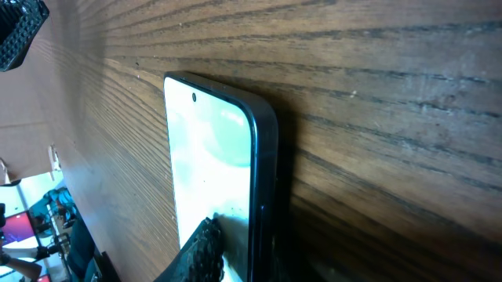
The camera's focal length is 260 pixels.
sideways and up-down fingertip shift to the phone	0.8 centimetres left; 4.3 centimetres up.
